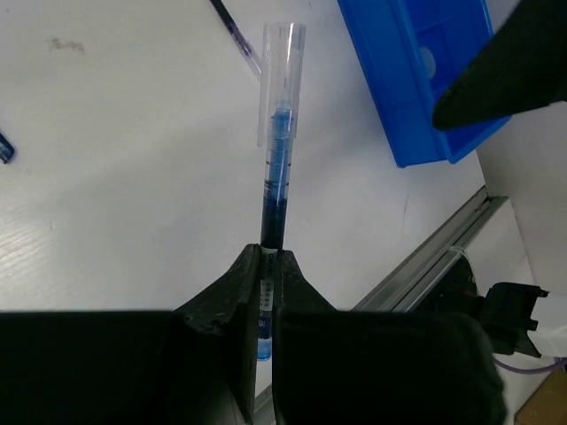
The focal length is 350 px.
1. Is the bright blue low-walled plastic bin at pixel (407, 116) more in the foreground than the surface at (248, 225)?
No.
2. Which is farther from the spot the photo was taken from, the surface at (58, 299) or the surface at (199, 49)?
The surface at (199, 49).
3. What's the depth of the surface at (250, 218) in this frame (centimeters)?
37.8 cm.
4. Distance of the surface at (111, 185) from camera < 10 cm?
No.
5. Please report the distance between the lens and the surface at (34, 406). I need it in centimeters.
2.9 cm.
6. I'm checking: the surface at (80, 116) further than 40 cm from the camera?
No.
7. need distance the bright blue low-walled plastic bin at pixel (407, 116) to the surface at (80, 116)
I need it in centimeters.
37.8 cm.
